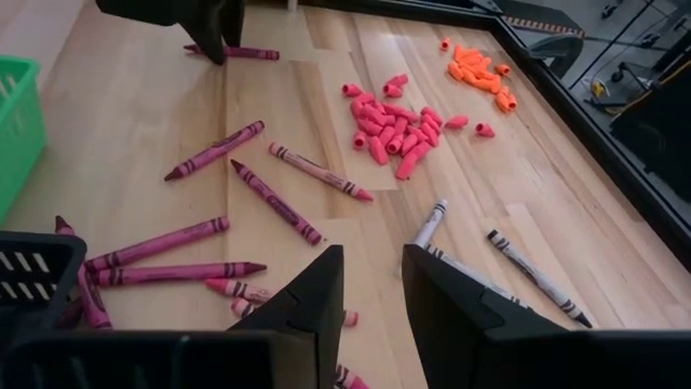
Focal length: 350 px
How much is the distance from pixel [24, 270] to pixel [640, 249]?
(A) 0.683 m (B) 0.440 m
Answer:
(B) 0.440 m
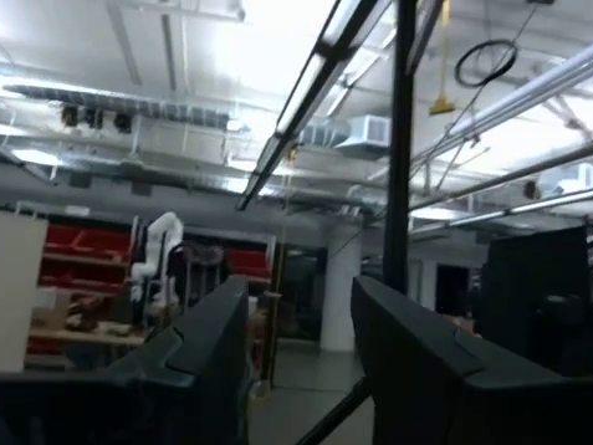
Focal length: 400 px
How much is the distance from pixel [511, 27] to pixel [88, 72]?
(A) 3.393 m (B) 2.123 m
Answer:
(A) 3.393 m
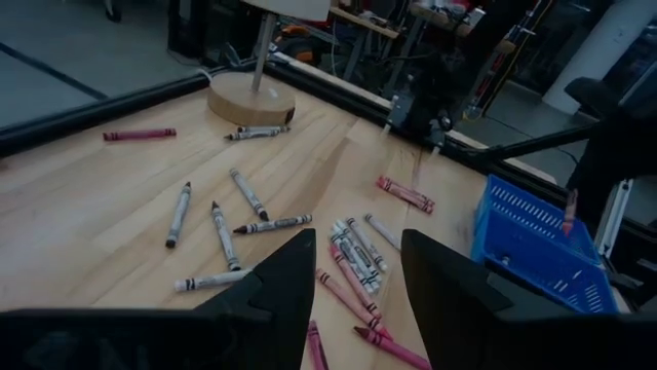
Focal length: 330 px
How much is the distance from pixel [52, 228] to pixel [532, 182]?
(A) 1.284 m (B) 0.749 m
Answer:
(B) 0.749 m
